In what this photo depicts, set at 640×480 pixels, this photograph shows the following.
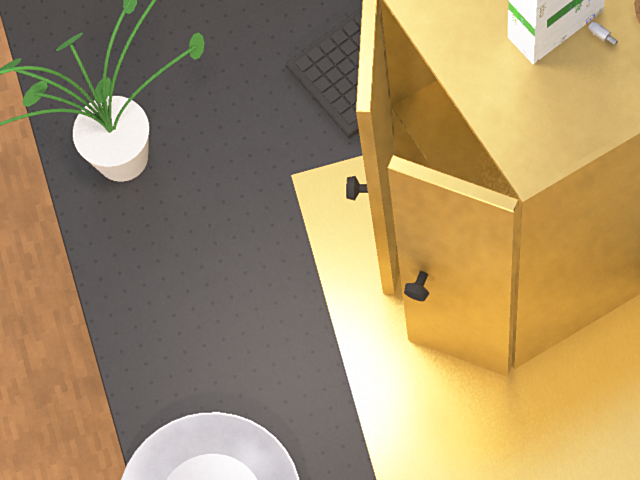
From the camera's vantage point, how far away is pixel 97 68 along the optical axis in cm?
261.1

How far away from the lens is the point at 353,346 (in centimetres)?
245.5

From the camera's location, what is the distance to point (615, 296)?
7.863 feet

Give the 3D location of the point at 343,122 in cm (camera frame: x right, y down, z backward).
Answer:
(2.9, -14.7, -254.4)

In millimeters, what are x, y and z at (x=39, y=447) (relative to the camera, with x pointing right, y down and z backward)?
(-447, 331, -3244)

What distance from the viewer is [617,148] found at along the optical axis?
6.333ft

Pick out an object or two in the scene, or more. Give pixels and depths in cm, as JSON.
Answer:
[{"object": "plug", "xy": [602, 33], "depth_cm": 195.4}]

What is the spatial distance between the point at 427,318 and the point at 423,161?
0.217 metres

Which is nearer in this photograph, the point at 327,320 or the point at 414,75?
the point at 414,75

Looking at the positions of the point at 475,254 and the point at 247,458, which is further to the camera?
the point at 247,458

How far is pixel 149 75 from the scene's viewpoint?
8.538ft

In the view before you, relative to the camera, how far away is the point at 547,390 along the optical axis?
2418 millimetres

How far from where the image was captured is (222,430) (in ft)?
7.936

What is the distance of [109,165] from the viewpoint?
8.107ft

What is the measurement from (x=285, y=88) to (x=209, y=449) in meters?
0.478

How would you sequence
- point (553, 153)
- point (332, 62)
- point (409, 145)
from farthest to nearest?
point (332, 62) → point (409, 145) → point (553, 153)

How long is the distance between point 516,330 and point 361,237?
0.294 m

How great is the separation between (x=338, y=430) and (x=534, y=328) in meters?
0.275
